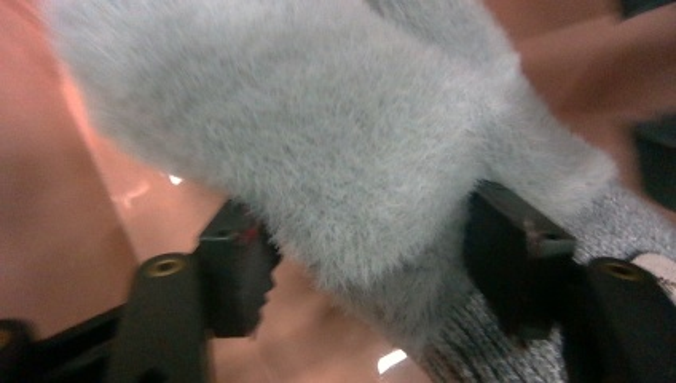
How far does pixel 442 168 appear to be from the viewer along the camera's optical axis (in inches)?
3.27

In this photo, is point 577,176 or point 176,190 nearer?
point 577,176

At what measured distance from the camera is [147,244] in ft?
0.435

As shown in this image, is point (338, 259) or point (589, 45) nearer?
point (338, 259)

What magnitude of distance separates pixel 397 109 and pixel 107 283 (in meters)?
0.121

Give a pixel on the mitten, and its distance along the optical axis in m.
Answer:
(335, 144), 0.081 m

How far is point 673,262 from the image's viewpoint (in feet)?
0.276

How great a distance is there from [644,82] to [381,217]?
18.2 centimetres

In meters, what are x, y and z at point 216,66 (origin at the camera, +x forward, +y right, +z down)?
(0.080, -0.028, -0.029)

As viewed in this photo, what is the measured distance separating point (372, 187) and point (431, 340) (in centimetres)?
4.0

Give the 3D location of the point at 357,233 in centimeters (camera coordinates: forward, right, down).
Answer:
(7.8, 0.5, 1.0)

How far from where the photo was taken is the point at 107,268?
0.420 ft

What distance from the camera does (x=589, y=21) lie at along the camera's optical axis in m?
0.176

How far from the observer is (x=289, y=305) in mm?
131

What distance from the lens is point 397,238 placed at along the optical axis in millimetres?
79

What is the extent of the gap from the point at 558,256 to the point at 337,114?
0.055 meters

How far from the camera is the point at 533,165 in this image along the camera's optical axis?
0.088 meters

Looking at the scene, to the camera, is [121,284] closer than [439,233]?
No
